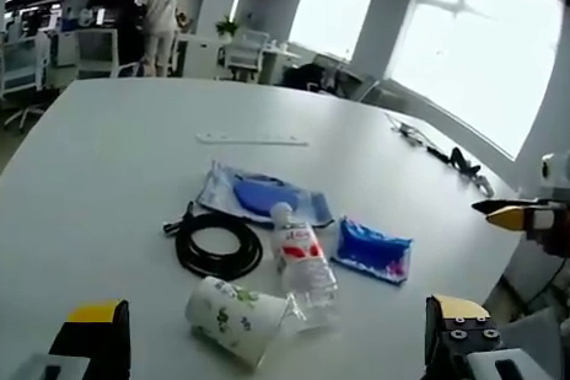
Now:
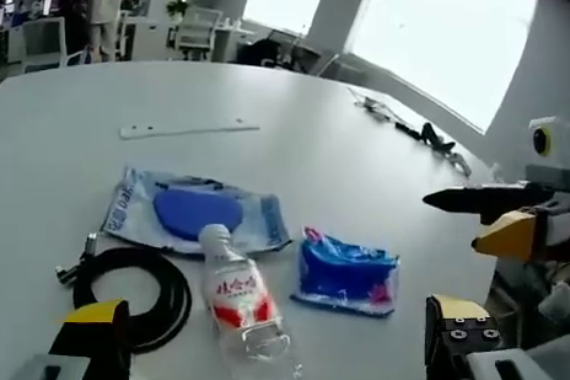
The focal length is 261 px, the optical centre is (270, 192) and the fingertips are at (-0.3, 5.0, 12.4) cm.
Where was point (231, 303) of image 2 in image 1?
[296, 245]
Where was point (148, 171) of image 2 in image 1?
[228, 166]
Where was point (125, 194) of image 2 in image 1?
[214, 180]
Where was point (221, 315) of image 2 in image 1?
[289, 252]
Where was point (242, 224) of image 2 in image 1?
[297, 210]
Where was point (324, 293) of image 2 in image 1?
[355, 260]
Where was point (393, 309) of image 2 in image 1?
[406, 278]
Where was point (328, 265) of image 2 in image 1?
[359, 240]
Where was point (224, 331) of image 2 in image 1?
[289, 262]
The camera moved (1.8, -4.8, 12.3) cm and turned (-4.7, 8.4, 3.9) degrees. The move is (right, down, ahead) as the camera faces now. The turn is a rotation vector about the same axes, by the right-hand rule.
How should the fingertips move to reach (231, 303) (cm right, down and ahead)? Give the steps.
Same point in image 1: (296, 245)
Lens distortion: too large to triangulate
Depth by eye ≈ 18.0 cm
Right of the camera ≈ -2.9 cm
Down from the camera ≈ 8.3 cm
Offset = (right, down, depth) - fingertips = (-2.9, 8.3, 18.0) - (-0.3, 5.0, 12.4) = (-2.6, 3.3, 5.6) cm
Between the fingers? no
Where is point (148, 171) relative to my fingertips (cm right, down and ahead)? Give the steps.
Same point in image 1: (228, 166)
Lens distortion: too large to triangulate
Depth by eye ≈ 31.8 cm
Right of the camera ≈ -16.2 cm
Down from the camera ≈ -2.8 cm
Offset = (right, down, depth) - fingertips = (-16.2, -2.8, 31.8) - (-0.3, 5.0, 12.4) = (-15.9, -7.8, 19.4) cm
Between the fingers? no
